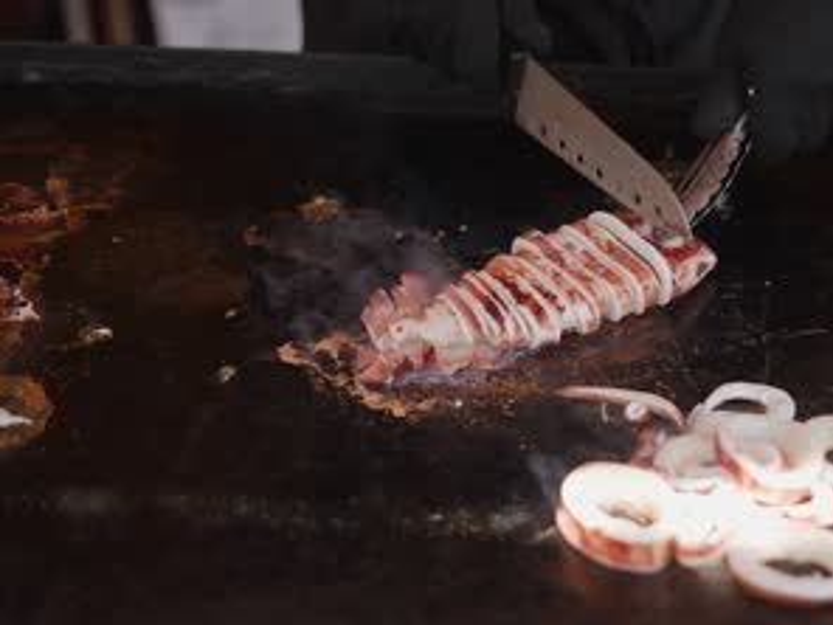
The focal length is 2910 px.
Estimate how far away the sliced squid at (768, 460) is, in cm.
125.8
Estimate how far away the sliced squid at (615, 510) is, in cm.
123.8
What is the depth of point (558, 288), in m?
1.350
